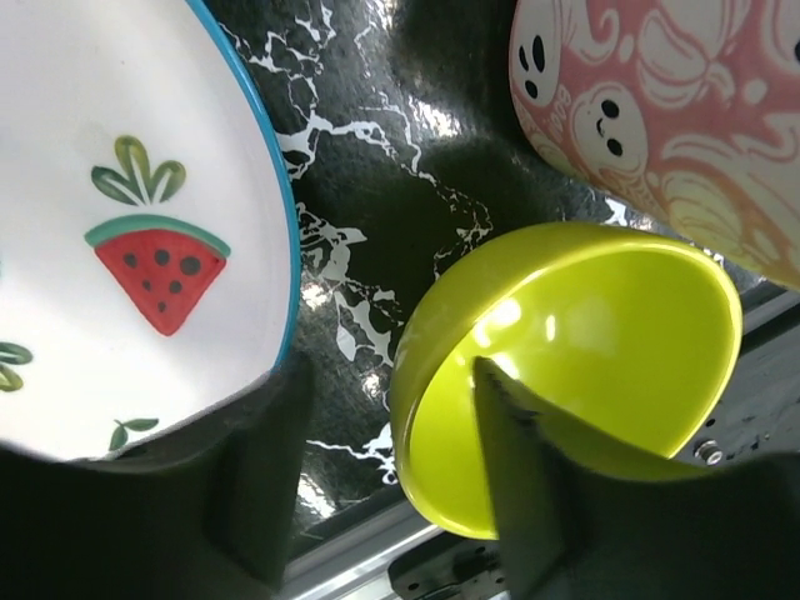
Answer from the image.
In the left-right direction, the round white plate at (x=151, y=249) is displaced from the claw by 6.8 centimeters to the left.
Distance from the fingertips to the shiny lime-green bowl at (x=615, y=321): 7.1 centimeters.
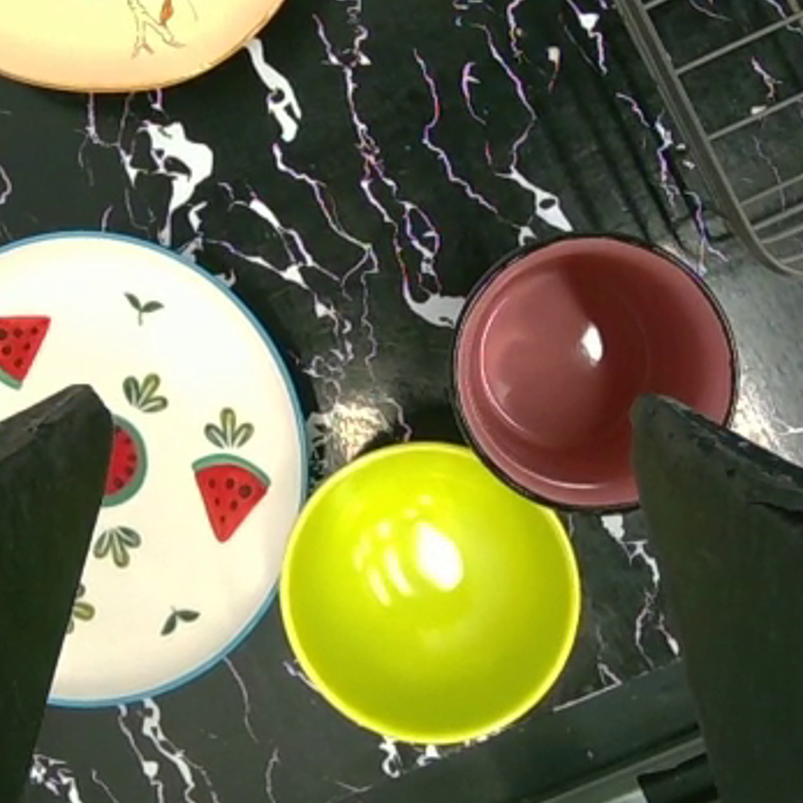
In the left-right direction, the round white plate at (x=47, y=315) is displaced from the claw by 15.1 centimeters to the left.
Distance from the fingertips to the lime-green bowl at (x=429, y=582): 24.7 centimeters.
